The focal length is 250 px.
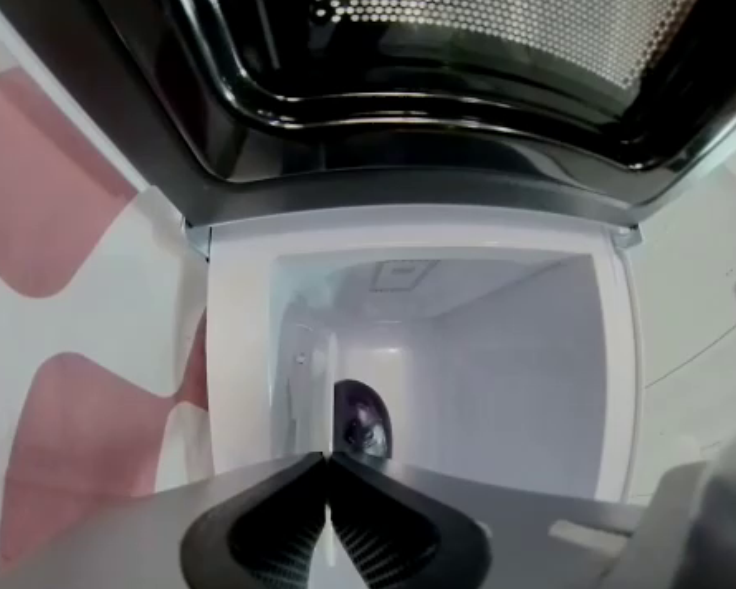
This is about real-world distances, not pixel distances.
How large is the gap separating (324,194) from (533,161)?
0.257 ft

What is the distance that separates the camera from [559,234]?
116 mm

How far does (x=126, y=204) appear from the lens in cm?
6.8

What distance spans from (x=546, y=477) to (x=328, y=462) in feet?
0.507

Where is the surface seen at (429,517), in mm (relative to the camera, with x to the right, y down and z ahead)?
(17, 54, 47)

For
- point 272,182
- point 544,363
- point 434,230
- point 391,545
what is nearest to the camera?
point 391,545

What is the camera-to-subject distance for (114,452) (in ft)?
0.161

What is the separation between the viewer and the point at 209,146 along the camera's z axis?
65 millimetres

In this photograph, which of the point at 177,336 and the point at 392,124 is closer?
the point at 392,124

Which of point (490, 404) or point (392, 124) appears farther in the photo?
point (490, 404)

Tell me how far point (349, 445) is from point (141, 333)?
0.115m

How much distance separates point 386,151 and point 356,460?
0.113m

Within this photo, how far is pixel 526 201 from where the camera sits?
4.00 inches

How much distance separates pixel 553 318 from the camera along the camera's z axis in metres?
0.151

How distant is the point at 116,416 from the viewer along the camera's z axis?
5.5 centimetres

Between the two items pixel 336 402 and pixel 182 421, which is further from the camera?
pixel 336 402

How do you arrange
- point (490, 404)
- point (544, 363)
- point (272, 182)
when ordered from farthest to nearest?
point (490, 404)
point (544, 363)
point (272, 182)

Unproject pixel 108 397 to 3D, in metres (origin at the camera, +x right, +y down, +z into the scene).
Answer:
(-0.087, 0.032, 0.053)

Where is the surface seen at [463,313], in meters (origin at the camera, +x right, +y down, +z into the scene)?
(0.112, 0.020, 0.289)

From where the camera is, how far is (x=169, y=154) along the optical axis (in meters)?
0.072

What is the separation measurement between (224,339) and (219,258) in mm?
37

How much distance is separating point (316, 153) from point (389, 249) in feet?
0.161

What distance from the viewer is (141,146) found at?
0.234 ft
